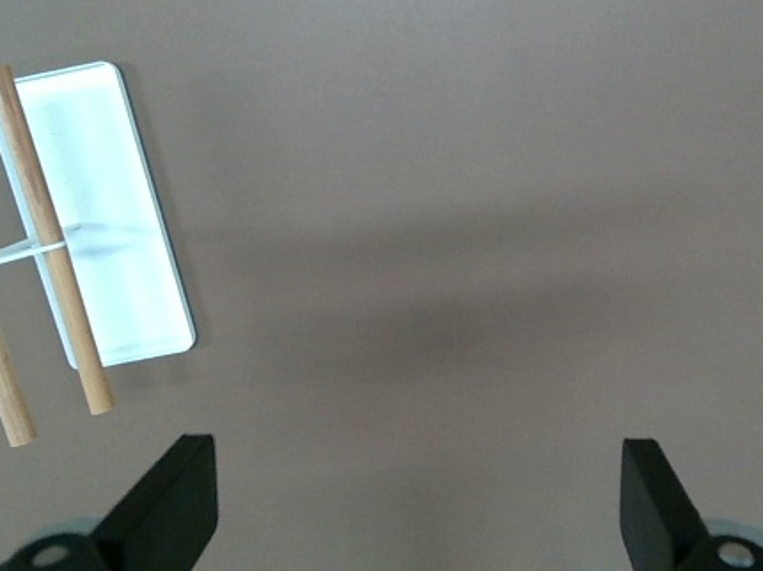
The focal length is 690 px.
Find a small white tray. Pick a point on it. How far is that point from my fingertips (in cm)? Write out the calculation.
Where the fingertips would meet: at (422, 451), depth ≈ 16.4 cm
Small white tray: at (82, 126), depth ≈ 53.5 cm
Forward = object depth - fingertip depth = 53.5 - 16.4 = 37.1 cm
Right of the fingertips ≈ -28.9 cm
Down from the fingertips ≈ -11.3 cm
Straight-line distance = √(forward² + right² + down²) = √(37.1² + (-28.9)² + (-11.3)²) = 48.4 cm
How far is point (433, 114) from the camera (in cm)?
54.0
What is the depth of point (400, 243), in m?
0.56
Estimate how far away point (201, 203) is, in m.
0.55
